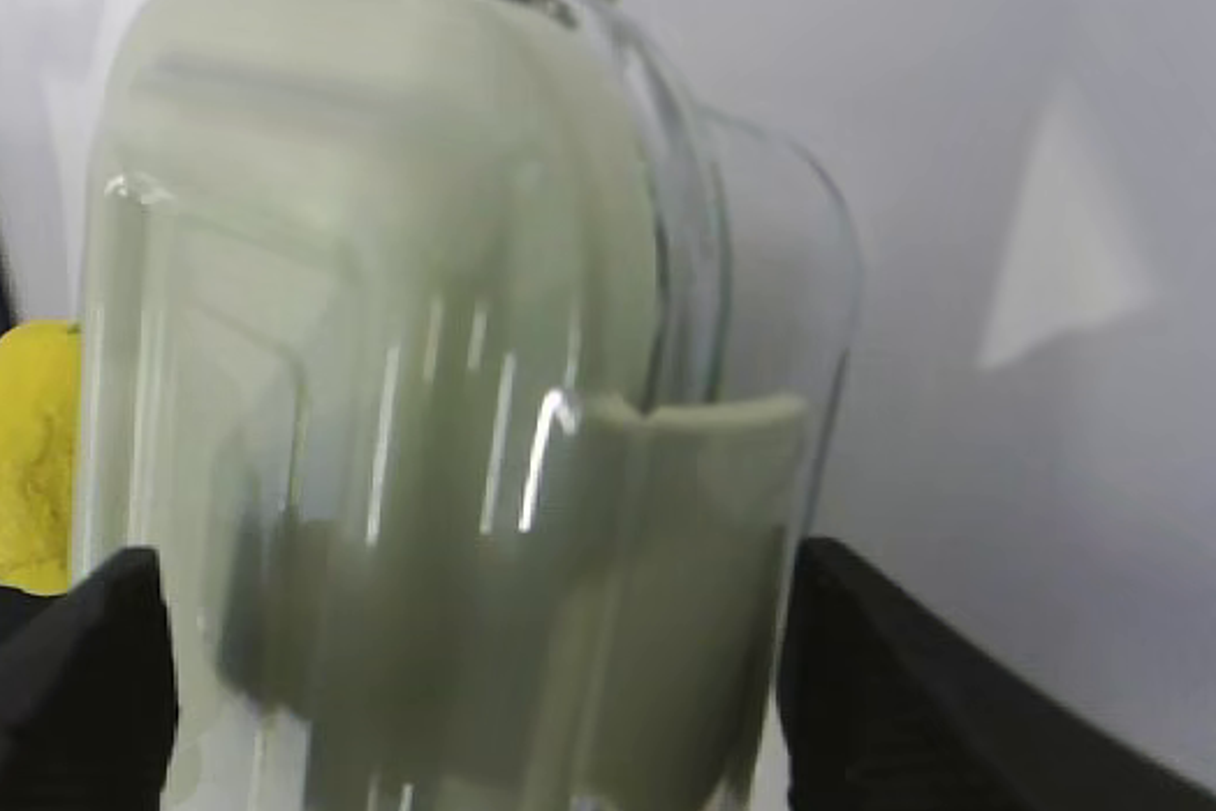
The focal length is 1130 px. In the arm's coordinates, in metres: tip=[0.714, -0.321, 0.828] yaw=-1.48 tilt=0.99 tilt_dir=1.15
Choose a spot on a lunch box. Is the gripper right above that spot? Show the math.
Lunch box: pixel (431, 448)
Spot straight below the gripper: (469, 617)
Gap right in the picture ≈ 0.016 m (measured parallel to the ground, though from here the point appears left of the landing spot)
Gap up in the picture ≈ 0.020 m
Picture right, in the arm's axes = (cos(yaw), sin(yaw)) = (cos(-1.48), sin(-1.48)) = (0.091, -0.996)
Picture up, in the arm's axes = (-sin(yaw), cos(yaw)) = (0.996, 0.091)
Move = gap right * picture right + gap up * picture up = 0.016 * (0.091, -0.996) + 0.020 * (0.996, 0.091) = (0.021, -0.014) m
Goal = tip + move = (0.714, -0.321) + (0.021, -0.014) = (0.735, -0.335) m
Length of the move = sqrt(0.021^2 + (-0.014)^2) = 0.025 m
Lined up (within 0.02 m)? 0.025 >= 0.02, so no
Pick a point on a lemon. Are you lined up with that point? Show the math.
Lemon: pixel (19, 457)
Spot straight below the gripper: (469, 617)
Gap right in the picture ≈ -0.177 m
Gap up in the picture ≈ 0.007 m
Picture right, in the arm's axes = (cos(yaw), sin(yaw)) = (cos(-1.48), sin(-1.48)) = (0.091, -0.996)
Picture up, in the arm's axes = (-sin(yaw), cos(yaw)) = (0.996, 0.091)
Move = gap right * picture right + gap up * picture up = -0.177 * (0.091, -0.996) + 0.007 * (0.996, 0.091) = (-0.009, 0.177) m
Goal = tip + move = (0.714, -0.321) + (-0.009, 0.177) = (0.705, -0.144) m
Length of the move = sqrt((-0.009)^2 + 0.177^2) = 0.177 m
Lined up (within 0.02 m)? 0.177 >= 0.02, so no
